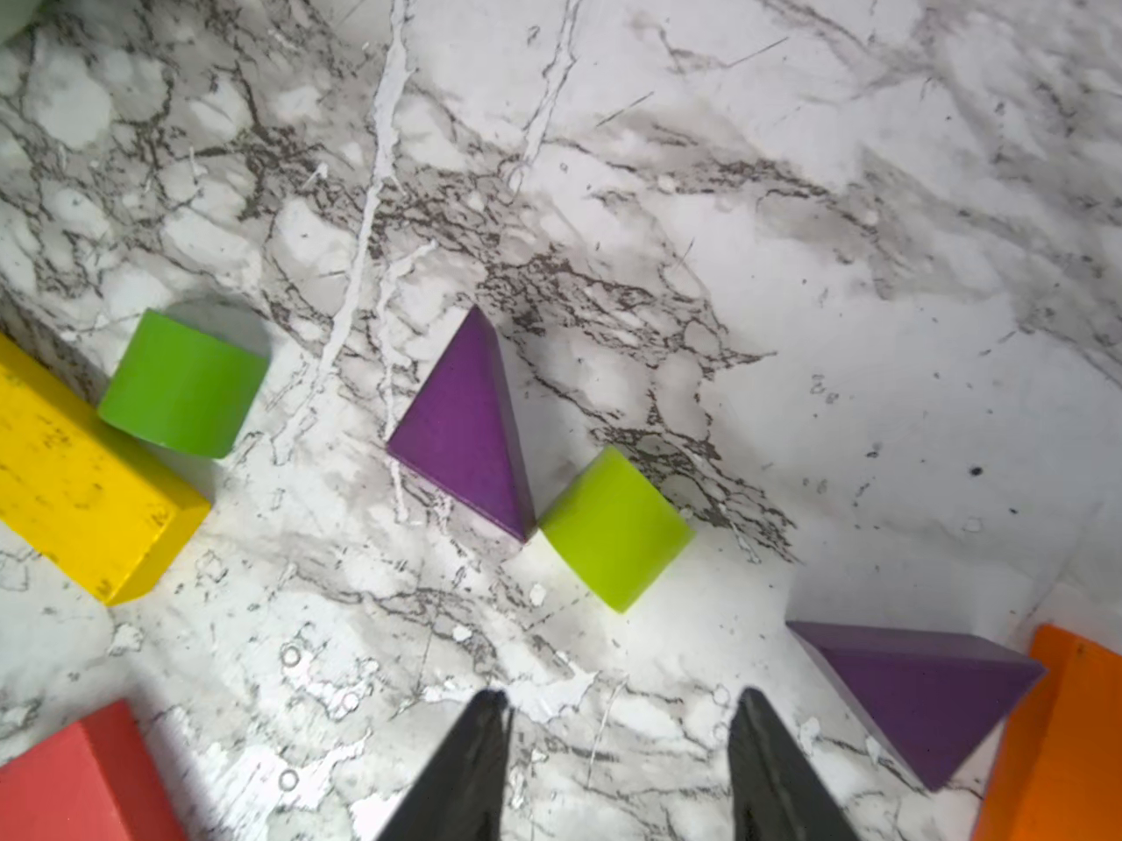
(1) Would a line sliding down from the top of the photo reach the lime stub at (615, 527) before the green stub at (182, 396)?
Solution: no
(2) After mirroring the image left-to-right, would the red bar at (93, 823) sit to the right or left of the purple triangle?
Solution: right
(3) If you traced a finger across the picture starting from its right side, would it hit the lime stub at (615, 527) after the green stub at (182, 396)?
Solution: no
